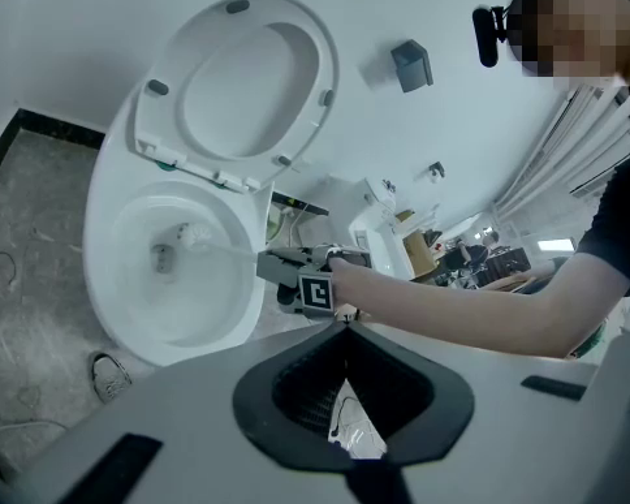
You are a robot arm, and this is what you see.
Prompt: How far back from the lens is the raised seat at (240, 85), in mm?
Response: Maybe 303 millimetres.

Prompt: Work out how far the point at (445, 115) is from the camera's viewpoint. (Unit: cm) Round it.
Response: Maybe 85 centimetres.

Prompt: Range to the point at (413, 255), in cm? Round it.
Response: Its depth is about 226 centimetres.

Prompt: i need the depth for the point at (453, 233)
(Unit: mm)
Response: Maybe 4426 millimetres.

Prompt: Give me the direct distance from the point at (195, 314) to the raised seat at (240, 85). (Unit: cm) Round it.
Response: Around 51 centimetres.

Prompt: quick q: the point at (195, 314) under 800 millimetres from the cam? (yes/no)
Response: yes

